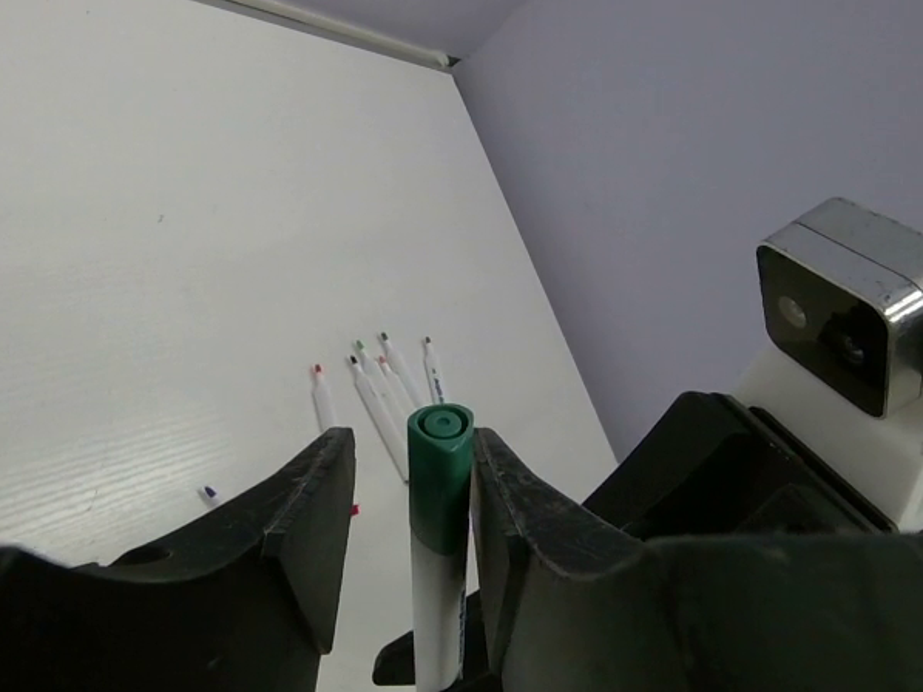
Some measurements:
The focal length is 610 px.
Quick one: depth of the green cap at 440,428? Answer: 112 millimeters.
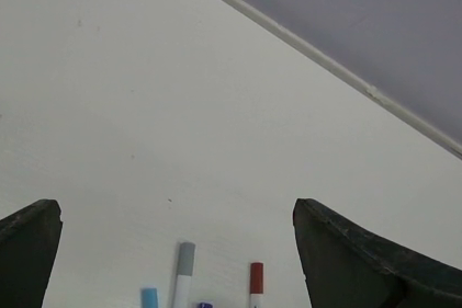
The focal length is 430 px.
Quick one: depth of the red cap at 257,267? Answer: 425 millimeters.
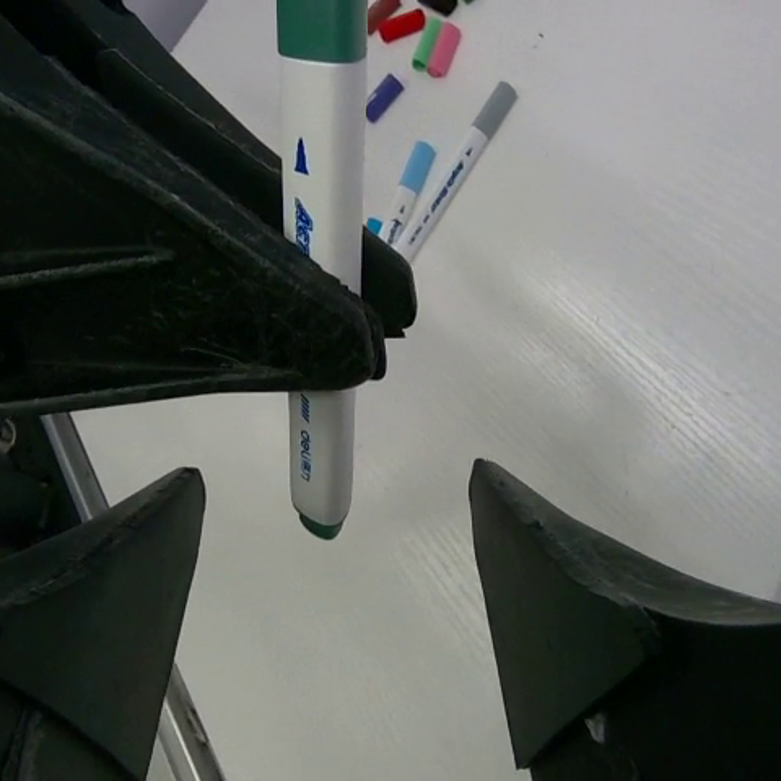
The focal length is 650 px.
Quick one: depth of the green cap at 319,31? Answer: 84 millimeters.
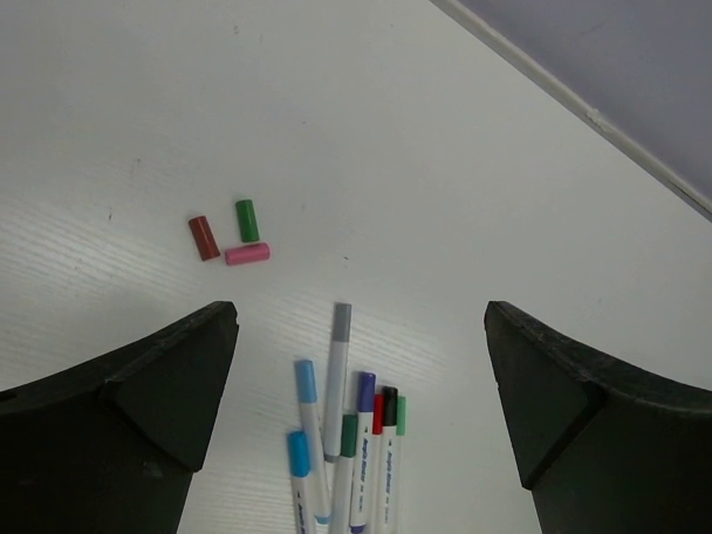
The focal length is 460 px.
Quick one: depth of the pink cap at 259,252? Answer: 332 millimeters.
